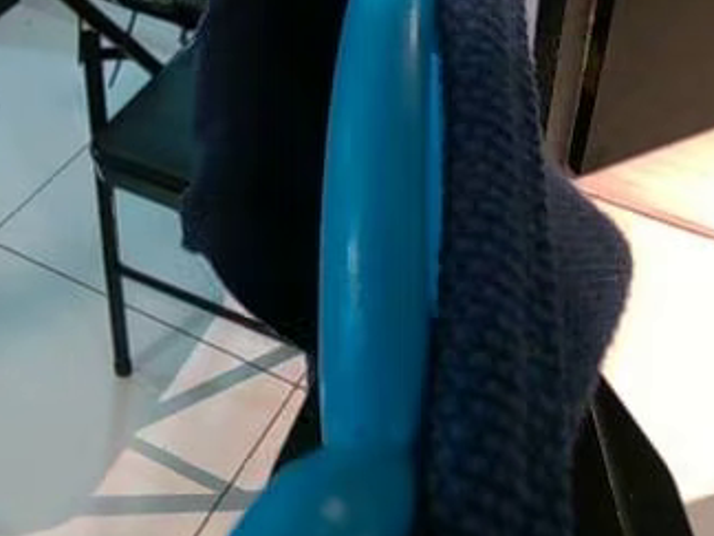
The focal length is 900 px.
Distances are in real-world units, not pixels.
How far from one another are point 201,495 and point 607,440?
1035mm

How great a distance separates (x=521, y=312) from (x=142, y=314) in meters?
1.190

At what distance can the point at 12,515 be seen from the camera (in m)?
1.060

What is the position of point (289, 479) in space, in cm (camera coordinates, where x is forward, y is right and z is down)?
(7.3, -0.5, 1.7)

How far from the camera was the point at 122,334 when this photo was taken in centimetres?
112.3

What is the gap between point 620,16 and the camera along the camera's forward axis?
3.392ft

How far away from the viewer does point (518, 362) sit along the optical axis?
0.071 meters

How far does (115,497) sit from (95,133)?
428mm

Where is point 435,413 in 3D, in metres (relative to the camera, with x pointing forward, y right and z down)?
(0.073, 0.006, 0.012)

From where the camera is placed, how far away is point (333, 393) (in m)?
0.073

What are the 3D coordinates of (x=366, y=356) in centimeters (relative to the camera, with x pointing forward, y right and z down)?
(7.1, 0.1, 0.7)

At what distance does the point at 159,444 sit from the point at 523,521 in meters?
1.079

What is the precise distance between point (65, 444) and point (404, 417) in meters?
1.116

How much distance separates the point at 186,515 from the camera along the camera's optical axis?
1050mm

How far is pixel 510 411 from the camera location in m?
0.072

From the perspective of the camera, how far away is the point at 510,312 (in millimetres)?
69

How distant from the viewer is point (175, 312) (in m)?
1.218
